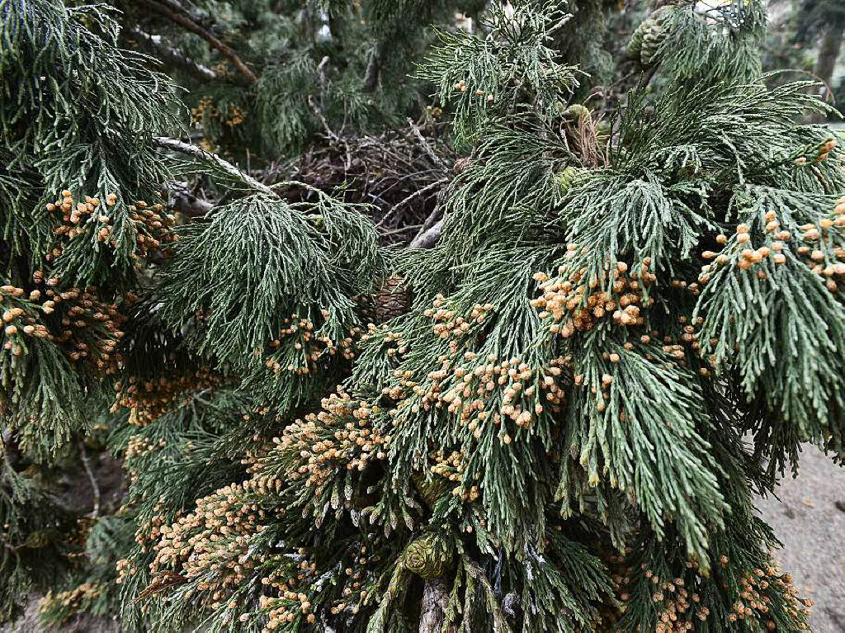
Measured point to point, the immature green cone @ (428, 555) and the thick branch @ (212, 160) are 38.8cm apart.
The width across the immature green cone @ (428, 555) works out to 3.9cm.
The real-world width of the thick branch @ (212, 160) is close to 0.8cm.
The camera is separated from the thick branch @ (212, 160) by 47.6cm.
